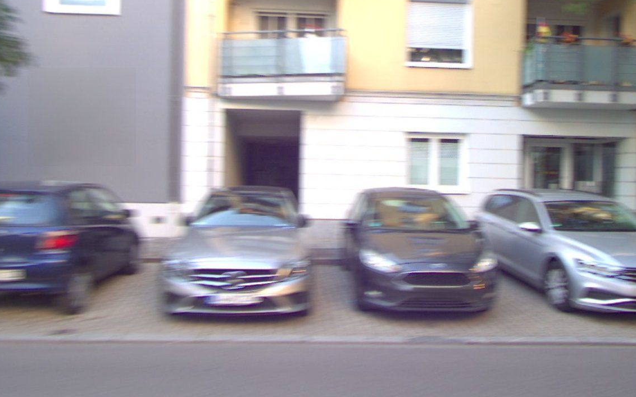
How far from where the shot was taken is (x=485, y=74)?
12.6 metres

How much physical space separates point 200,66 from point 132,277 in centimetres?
526

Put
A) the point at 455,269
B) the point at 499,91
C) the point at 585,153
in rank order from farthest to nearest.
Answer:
the point at 585,153
the point at 499,91
the point at 455,269

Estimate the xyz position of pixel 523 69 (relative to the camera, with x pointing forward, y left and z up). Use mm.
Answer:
(12562, -4658, 2803)

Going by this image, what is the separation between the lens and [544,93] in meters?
11.7

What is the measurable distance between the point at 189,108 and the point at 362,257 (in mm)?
6833

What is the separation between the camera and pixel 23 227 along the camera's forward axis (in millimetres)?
6286

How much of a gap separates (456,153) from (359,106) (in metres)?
2.50

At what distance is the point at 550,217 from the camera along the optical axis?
7871 mm

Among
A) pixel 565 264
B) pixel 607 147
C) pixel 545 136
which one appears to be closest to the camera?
pixel 565 264

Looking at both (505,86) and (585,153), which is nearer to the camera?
(505,86)

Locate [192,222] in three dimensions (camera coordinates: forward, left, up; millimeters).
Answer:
(7552, 1696, -315)

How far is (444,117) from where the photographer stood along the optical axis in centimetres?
1255

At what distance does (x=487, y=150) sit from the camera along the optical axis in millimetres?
12655

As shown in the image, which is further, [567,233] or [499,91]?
[499,91]

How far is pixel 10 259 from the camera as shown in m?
6.21

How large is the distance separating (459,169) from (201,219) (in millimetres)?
7132

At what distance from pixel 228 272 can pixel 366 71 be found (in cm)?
739

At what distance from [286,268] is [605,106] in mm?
9823

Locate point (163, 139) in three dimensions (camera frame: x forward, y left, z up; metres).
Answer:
(12.25, 3.39, 1.25)

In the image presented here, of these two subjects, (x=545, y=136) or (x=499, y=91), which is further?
(x=545, y=136)

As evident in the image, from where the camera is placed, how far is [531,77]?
493 inches

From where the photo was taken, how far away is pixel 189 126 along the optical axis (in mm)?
12260
